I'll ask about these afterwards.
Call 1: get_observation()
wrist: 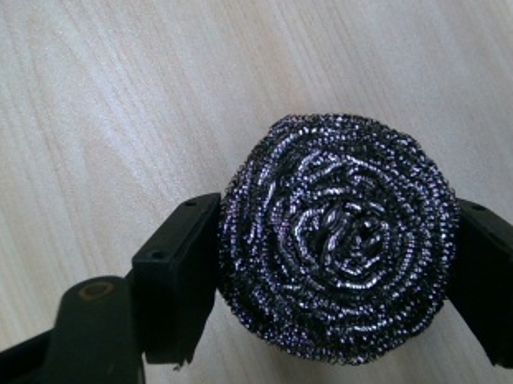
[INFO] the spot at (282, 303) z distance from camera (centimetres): 7.8
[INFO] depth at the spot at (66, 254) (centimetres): 12.3
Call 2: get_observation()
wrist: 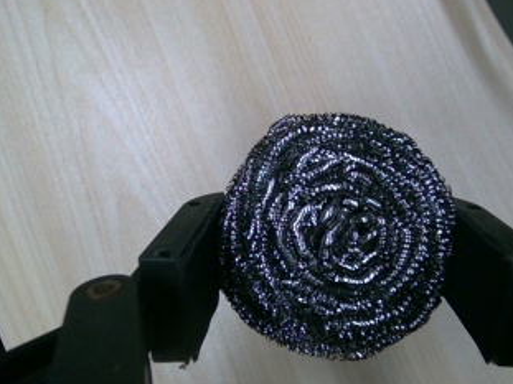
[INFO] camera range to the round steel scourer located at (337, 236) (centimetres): 7.7
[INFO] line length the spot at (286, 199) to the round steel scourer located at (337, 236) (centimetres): 1.4
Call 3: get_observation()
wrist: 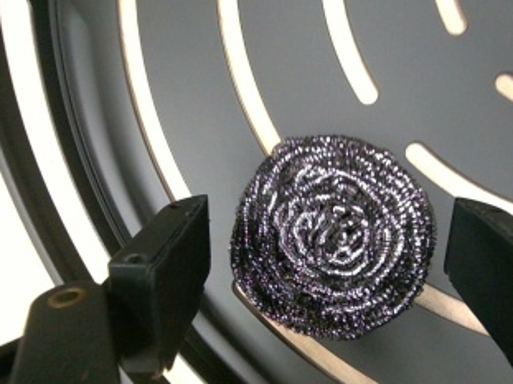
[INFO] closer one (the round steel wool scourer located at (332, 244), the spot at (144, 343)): spot at (144, 343)
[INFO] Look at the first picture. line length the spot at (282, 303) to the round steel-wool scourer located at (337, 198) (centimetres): 2.6
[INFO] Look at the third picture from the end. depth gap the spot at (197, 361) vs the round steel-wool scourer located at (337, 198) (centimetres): 4.5
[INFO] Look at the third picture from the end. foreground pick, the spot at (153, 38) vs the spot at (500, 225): spot at (500, 225)
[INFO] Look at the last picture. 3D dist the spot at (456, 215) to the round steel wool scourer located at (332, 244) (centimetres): 3.4
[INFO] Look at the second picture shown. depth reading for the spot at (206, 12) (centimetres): 14.8
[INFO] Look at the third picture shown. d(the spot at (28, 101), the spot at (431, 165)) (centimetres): 16.1
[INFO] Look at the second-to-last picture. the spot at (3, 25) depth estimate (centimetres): 15.7
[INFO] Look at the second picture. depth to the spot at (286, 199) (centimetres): 7.9
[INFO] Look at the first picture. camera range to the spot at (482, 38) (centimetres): 10.6
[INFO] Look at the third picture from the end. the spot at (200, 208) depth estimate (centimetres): 8.8
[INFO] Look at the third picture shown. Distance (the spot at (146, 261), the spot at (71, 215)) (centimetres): 9.9
